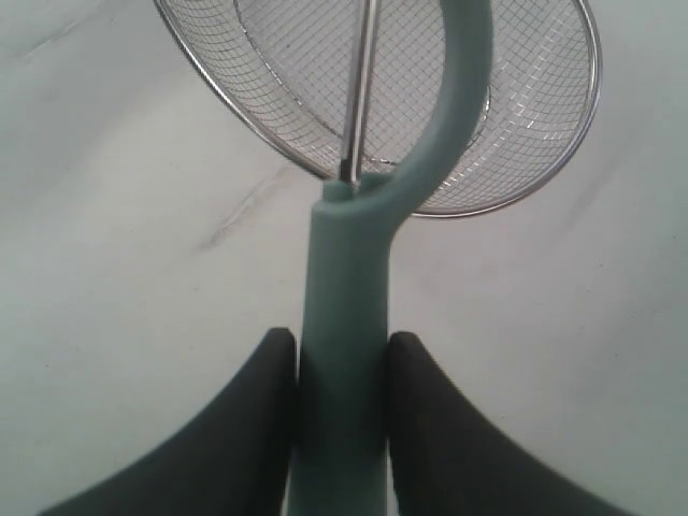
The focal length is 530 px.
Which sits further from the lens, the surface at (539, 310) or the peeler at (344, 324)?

I think the surface at (539, 310).

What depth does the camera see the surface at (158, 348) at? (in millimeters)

I'd say 339 millimeters.

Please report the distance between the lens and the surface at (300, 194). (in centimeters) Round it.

About 36 centimeters.

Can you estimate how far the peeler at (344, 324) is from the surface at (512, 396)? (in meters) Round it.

Straight line: 0.27 meters.

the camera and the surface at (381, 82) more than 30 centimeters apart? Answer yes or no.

Yes

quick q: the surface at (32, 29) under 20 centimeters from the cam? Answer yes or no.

No

